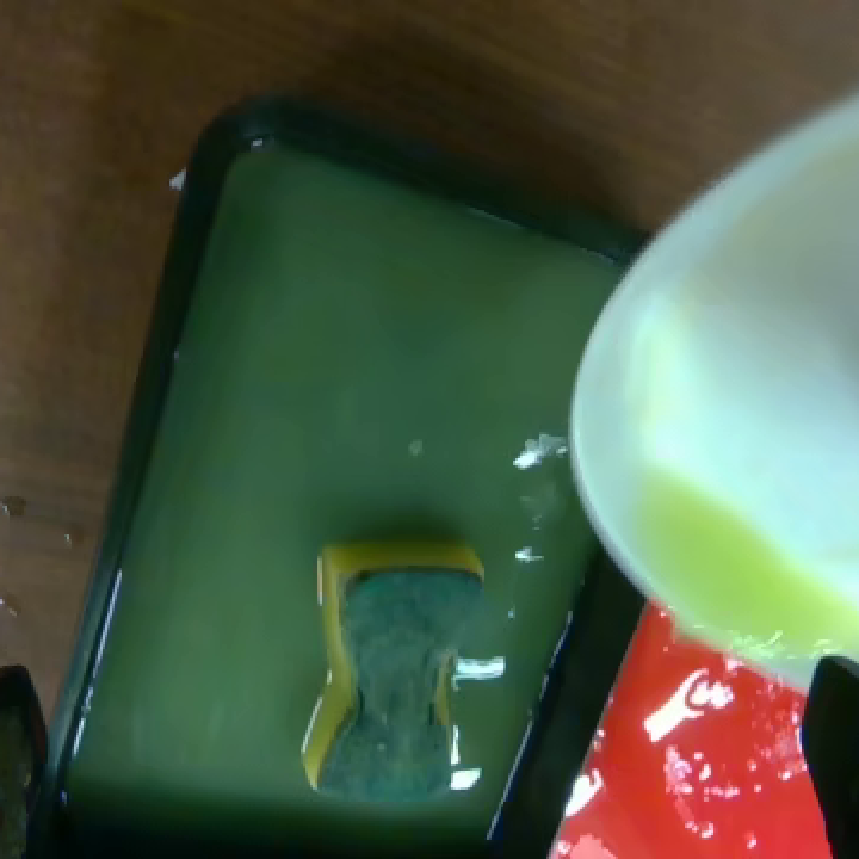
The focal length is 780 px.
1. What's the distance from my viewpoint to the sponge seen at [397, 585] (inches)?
Approximately 10.5 inches
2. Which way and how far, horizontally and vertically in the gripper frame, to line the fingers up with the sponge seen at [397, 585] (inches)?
0.4 inches left, 3.7 inches down
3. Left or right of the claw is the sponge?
Left
